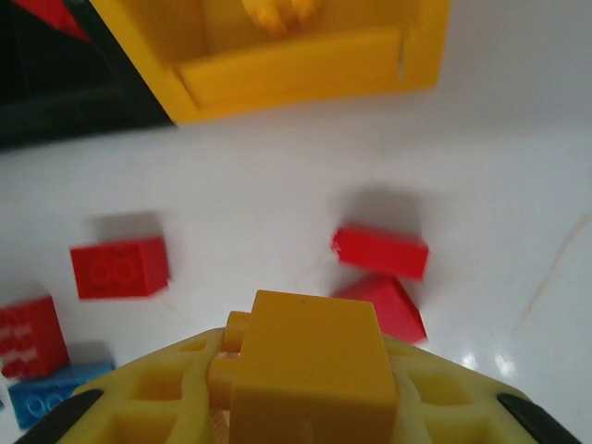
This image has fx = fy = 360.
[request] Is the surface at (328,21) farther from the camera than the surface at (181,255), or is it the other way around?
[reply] The surface at (181,255), I'd say.
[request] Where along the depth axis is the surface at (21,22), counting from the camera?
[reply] Looks like 21.0 centimeters.
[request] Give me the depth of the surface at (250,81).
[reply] 15.6 centimeters, roughly.
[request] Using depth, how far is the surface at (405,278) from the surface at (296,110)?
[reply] They're about 10.5 centimeters apart.
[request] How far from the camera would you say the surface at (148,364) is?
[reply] Around 7.3 centimeters.
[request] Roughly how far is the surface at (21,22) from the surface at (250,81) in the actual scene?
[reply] My estimate is 16.0 centimeters.
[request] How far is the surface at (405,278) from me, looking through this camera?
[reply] It's about 19.1 centimeters away.
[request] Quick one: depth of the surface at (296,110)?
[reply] I'd estimate 19.1 centimeters.
